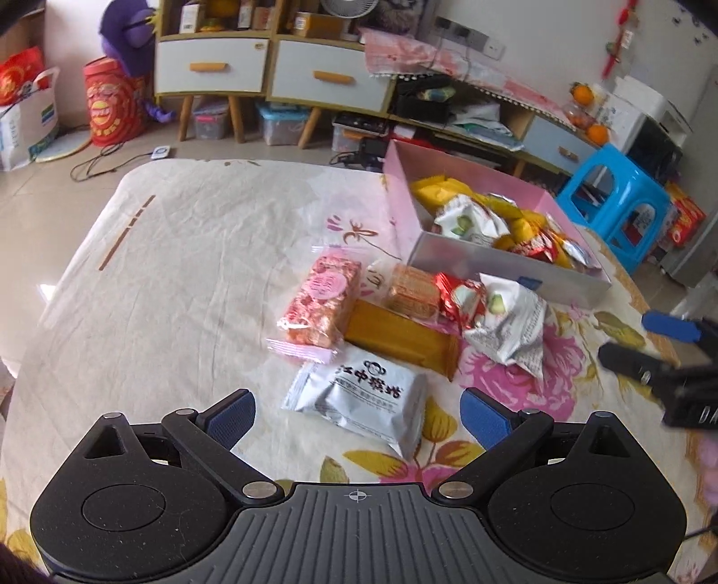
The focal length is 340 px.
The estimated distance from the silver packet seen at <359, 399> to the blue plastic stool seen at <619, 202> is 119.1cm.
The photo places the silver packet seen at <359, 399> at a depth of 19.2cm.
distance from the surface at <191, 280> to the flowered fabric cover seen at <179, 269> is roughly 1.7cm
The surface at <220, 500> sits 5.4cm from the camera.
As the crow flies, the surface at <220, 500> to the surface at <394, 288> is 21.4cm.
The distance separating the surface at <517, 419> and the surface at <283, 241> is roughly 24.3cm.
